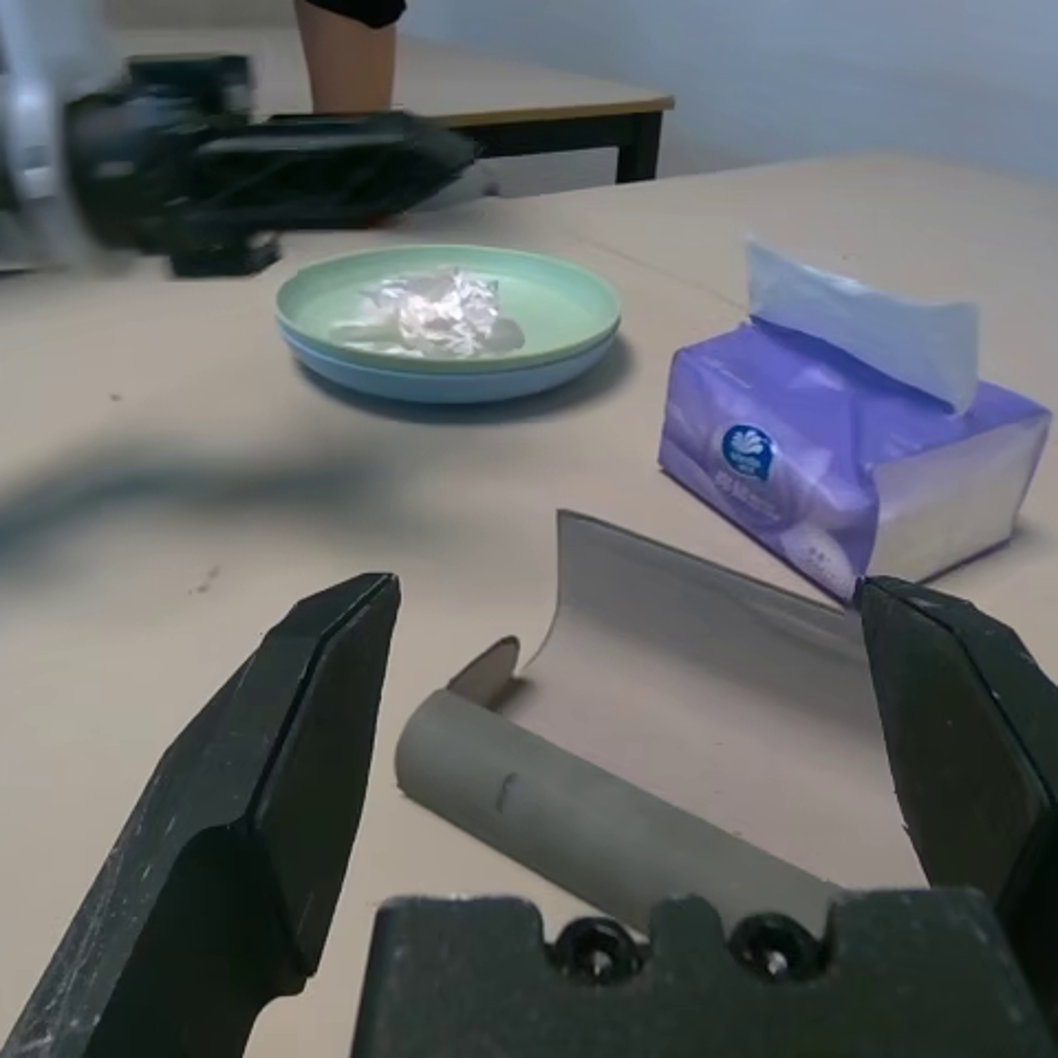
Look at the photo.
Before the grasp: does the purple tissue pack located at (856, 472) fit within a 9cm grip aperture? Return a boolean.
False

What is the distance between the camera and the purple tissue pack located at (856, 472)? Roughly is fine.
Roughly 30cm.

